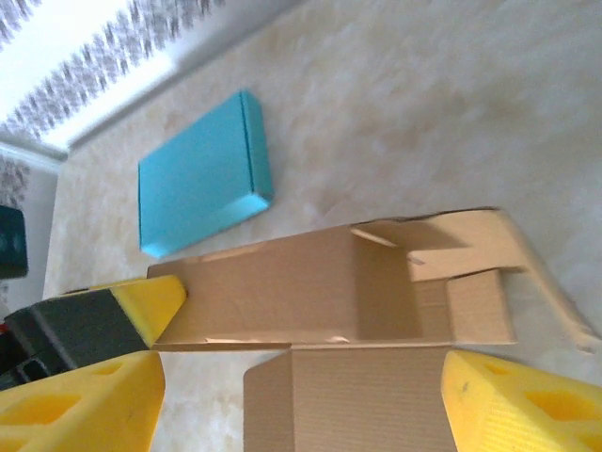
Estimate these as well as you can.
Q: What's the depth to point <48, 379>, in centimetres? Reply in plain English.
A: 7.5cm.
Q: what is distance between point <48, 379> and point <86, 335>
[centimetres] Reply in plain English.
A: They're about 10.7cm apart.
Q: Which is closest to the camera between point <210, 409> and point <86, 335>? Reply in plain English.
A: Point <86, 335> is in front.
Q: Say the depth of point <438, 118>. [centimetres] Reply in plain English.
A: The depth is 30.4cm.
